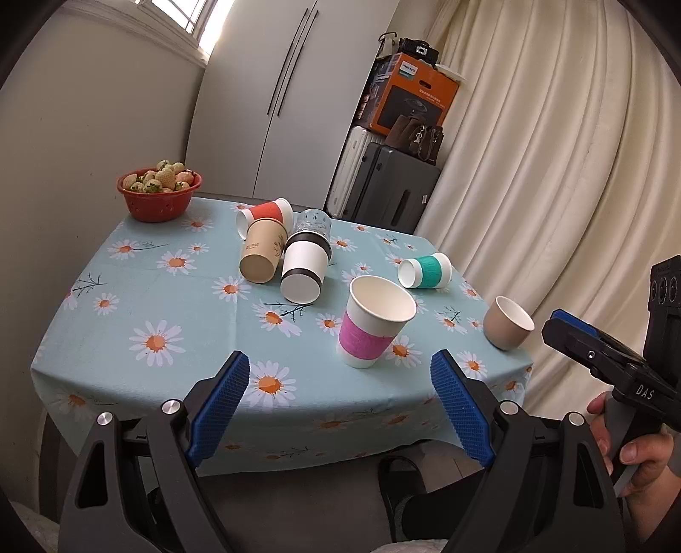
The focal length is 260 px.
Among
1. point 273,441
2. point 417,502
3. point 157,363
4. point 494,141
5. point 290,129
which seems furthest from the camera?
point 290,129

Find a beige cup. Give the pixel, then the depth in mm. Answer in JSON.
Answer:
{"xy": [507, 323], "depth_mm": 390}

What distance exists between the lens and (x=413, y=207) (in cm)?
140.2

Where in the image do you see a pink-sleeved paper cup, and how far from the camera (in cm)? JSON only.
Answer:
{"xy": [375, 323], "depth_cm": 25.0}

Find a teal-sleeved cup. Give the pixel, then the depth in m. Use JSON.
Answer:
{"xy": [425, 271], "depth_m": 0.471}

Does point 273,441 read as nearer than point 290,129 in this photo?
Yes

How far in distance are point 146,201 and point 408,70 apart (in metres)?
1.47

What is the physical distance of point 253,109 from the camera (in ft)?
4.15

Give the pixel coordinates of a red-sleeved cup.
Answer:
[264,212]

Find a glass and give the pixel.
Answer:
(313, 221)

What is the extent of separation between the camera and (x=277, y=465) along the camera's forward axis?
13.27 inches

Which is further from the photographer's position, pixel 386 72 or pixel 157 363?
pixel 386 72

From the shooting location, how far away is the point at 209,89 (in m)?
1.09

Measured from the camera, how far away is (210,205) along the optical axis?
524 millimetres

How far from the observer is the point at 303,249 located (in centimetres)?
36.5

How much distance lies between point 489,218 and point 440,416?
100.4cm

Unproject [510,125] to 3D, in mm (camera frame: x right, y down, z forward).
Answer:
(793, -745, 875)

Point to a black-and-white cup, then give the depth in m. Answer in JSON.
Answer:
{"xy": [304, 267], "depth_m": 0.340}

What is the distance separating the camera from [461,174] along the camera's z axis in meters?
1.20

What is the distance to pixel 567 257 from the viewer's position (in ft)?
2.15

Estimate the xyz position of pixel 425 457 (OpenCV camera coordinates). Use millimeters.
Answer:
(244, 502, 619)

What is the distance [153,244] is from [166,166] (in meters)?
0.18

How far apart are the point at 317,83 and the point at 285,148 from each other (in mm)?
481
